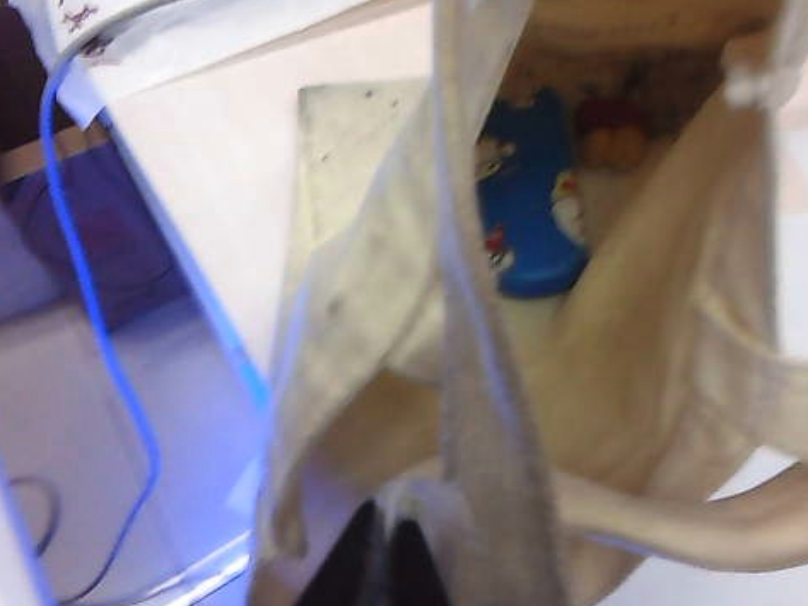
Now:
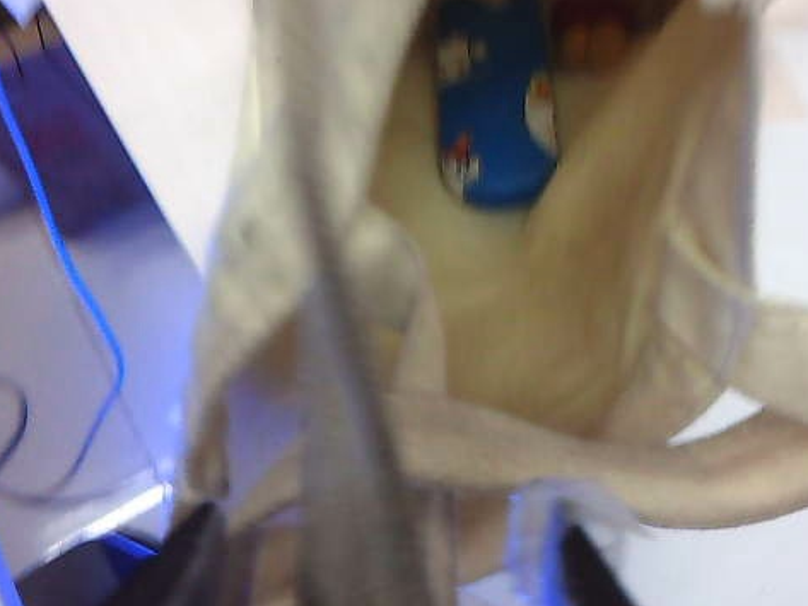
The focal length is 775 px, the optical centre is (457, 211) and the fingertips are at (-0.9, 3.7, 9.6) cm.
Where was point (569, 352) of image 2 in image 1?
[607, 430]
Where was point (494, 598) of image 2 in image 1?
out of view
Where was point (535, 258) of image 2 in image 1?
[571, 343]
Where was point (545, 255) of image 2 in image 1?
[581, 339]
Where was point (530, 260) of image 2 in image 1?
[566, 345]
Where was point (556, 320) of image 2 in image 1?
[591, 401]
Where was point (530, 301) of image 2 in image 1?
[568, 383]
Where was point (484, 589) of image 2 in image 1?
out of view
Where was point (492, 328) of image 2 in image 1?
[534, 409]
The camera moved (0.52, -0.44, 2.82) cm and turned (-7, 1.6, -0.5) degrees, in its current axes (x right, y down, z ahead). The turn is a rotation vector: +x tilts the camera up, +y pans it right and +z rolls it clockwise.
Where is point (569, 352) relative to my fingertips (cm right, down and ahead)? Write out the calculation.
Same point in image 1: (607, 430)
Lens distortion: small
Without the rotation = (607, 430) rotated by (7, -1.6, 0.5) degrees = (580, 331)
Disparity in y = 331 - 352 = -21 px
Pixels from centre = 331 - 211 = 120 px
Depth = (focal length * move down - pixels from centre * move ahead) / disparity = (775 * (-0.44) - 120 * 2.82) / (-21) = (-341 - 338.4) / (-21) = -679.4 / (-21) = 32.4 cm
Right of the camera = (x - centre x) * depth / focal length = (569 - 457) * 32.4 / 775 = 4.7 cm
Down from the camera = (y - centre y) * depth / focal length = (352 - 211) * 32.4 / 775 = 5.9 cm
Offset = (right, down, depth) - fingertips = (4.7, 5.9, 32.4) - (-0.9, 3.7, 9.6) = (5.6, 2.2, 22.8) cm
Between the fingers? no
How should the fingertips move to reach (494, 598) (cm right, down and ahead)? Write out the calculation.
Same point in image 1: out of view, so can't triangulate
Depth: about 29.2 cm
Right of the camera = (x - centre x) * depth / focal length = (494 - 457) * 29.2 / 775 = 1.4 cm
Down from the camera = (y - centre y) * depth / focal length = (598 - 211) * 29.2 / 775 = 14.6 cm
Offset = (right, down, depth) - fingertips = (1.4, 14.6, 29.2) - (-0.9, 3.7, 9.6) = (2.3, 10.9, 19.6) cm
Between the fingers? no
